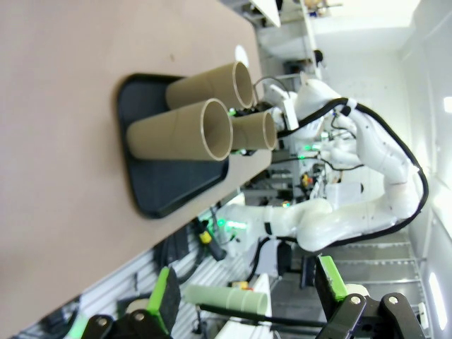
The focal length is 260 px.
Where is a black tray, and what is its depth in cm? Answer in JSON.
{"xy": [164, 185], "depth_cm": 48.5}
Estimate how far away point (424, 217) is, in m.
3.32
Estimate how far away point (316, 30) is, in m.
3.28
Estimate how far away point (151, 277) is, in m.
0.63
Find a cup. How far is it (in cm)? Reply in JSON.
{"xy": [192, 132], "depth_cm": 32.3}
